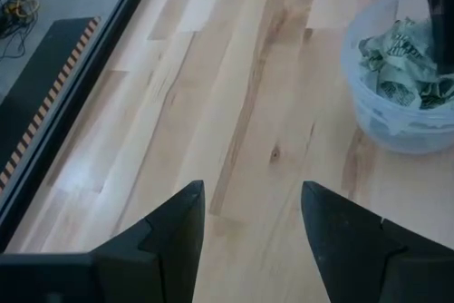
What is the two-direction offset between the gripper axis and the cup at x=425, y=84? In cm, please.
11.6 cm right, 2.7 cm up

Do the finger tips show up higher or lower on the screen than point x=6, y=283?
higher

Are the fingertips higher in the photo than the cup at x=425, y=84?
no

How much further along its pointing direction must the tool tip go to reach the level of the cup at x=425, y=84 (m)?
0.091 m

